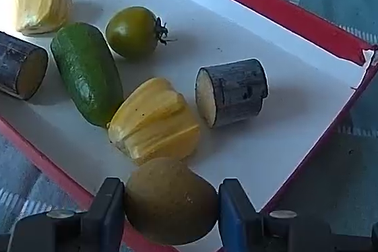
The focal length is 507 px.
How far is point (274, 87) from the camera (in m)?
0.323
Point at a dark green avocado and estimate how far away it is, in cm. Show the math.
Location: (86, 73)
Endpoints: (63, 85), (115, 64)
Span in the image = sqrt((115 - 63)^2 + (85 - 64)^2) = 56 px
Physical span: about 3.3 cm
Depth = focal length * physical span / span in the image = 507 * 3.3 / 56 = 29.9 cm
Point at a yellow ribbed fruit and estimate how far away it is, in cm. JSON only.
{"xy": [155, 120], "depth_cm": 27.2}
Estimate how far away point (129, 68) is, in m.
0.331
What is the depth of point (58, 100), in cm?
30.8
